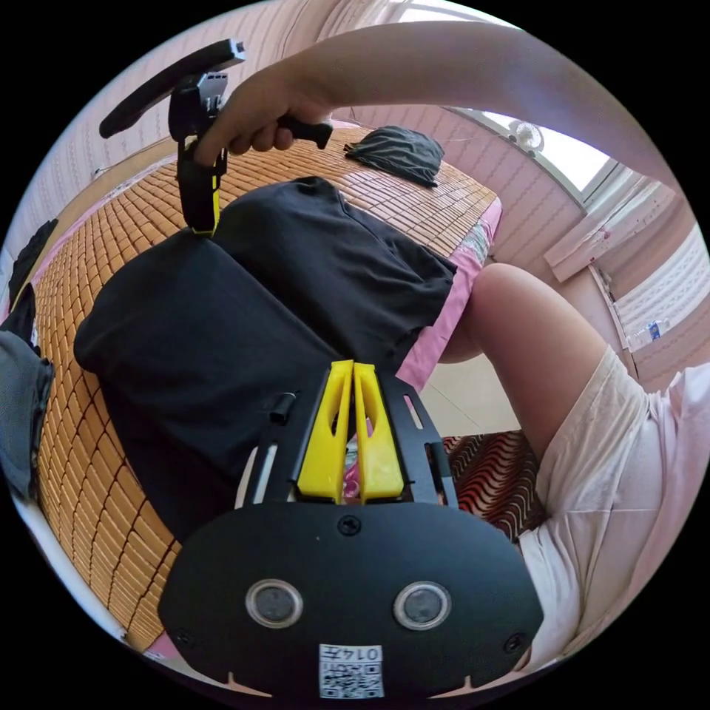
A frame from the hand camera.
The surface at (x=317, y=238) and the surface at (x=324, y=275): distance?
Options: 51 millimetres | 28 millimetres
51 millimetres
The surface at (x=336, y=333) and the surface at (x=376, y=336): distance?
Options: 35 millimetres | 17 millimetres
35 millimetres
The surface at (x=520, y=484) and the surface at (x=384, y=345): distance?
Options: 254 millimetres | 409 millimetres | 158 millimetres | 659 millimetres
254 millimetres
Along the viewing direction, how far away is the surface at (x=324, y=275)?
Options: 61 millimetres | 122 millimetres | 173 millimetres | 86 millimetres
173 millimetres
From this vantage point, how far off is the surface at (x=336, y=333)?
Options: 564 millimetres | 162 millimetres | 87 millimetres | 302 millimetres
162 millimetres
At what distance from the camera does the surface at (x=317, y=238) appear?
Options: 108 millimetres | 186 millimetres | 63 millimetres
186 millimetres
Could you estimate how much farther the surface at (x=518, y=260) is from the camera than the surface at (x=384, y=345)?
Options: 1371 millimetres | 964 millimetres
964 millimetres
